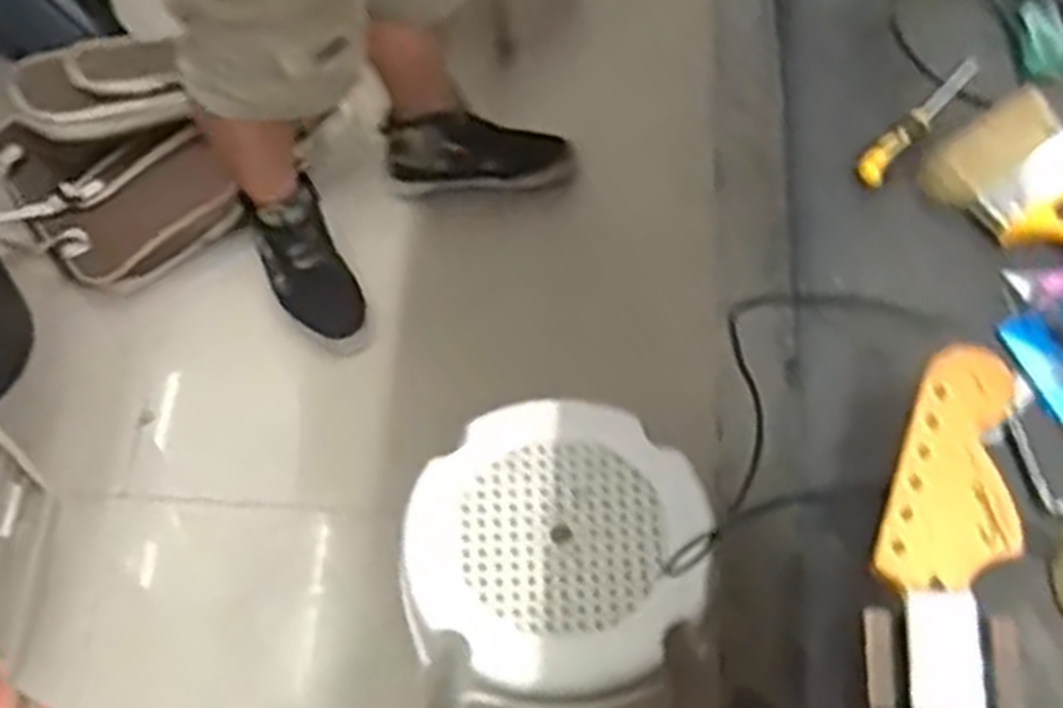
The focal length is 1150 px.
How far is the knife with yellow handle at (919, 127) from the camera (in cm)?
95.1
